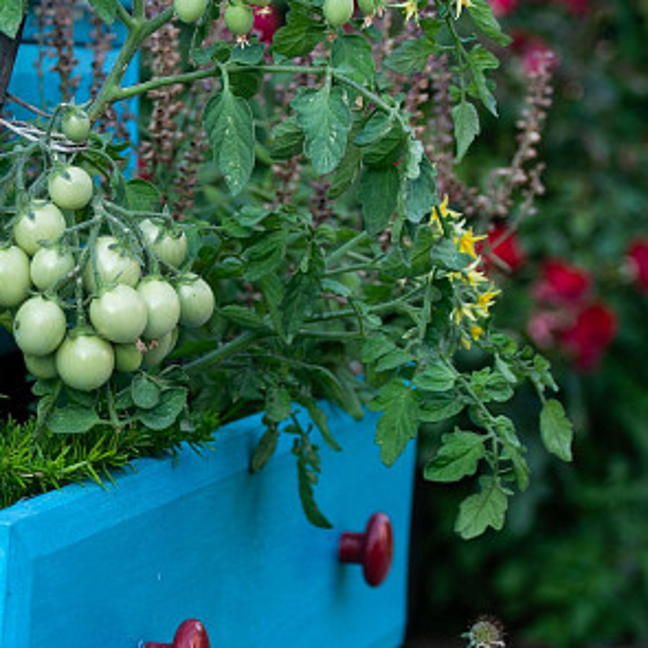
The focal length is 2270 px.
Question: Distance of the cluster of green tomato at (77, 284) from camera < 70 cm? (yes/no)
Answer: no

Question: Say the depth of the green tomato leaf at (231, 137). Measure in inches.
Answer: 53.4 in

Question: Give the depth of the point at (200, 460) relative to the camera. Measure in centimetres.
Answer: 145.9 cm

